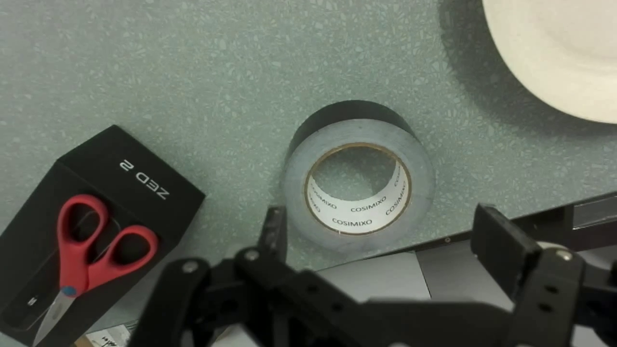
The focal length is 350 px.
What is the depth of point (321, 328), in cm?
8.0
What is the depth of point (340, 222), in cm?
30.1
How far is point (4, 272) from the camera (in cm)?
28.8
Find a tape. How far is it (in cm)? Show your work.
Location: (352, 227)
Edge pixels: (344, 101), (370, 249)
Size in the image = √((370 − 344)² + (249 − 101)²) = 150 px
Real size ≈ 12.4 cm
Distance from the camera = focal length × real size ÷ size in the image = 350 × 12.4 ÷ 150 = 28.9 cm
